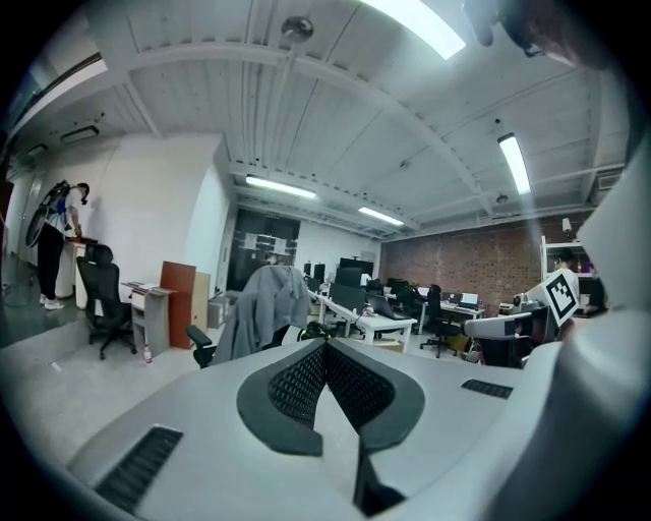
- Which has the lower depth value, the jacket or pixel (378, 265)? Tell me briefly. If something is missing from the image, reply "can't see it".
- Out of the jacket and pixel (378, 265), closest to the camera is the jacket.
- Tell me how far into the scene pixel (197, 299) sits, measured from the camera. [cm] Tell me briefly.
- Looking through the camera, pixel (197, 299) is about 166 cm away.
